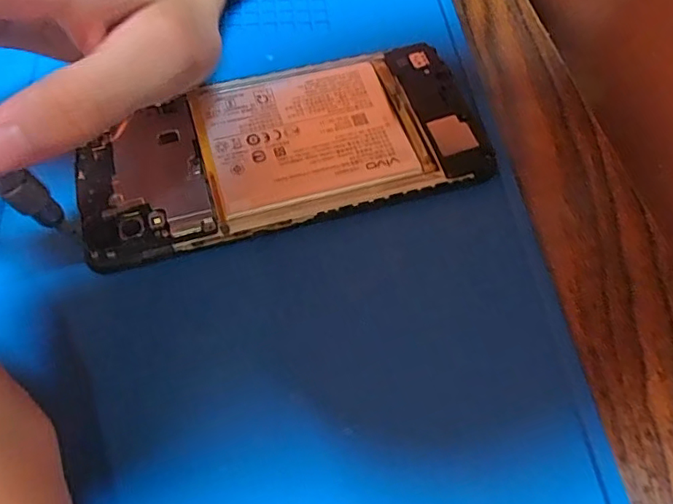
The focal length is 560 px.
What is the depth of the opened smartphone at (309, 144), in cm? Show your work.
Opposite edges: (77, 203), (471, 106)
Physical size across the view ≈ 15.5 cm
Size in pixels = √((471 - 77)² + (203 - 106)²) = 406 px
Distance = focal length · physical size / size in pixels = 560 · 15.5 / 406 = 21.4 cm
